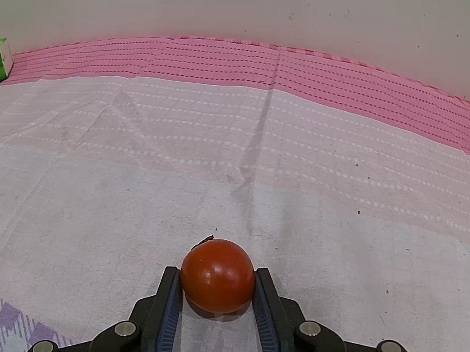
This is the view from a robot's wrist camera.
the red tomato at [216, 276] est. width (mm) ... 29
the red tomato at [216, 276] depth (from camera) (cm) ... 10
